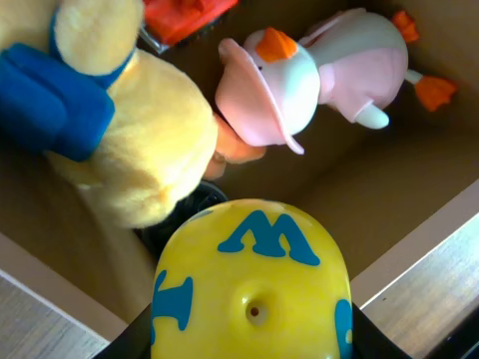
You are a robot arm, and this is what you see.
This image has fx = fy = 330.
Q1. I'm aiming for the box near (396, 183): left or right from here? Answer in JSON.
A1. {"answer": "right"}

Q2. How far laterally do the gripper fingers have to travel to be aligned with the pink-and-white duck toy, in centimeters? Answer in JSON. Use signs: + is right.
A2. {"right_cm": 4.3}

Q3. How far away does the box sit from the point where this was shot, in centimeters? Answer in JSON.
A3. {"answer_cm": 17.9}

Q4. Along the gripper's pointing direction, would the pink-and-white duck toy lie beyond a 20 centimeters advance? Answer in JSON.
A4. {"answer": false}

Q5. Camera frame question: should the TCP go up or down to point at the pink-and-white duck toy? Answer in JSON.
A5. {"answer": "up"}

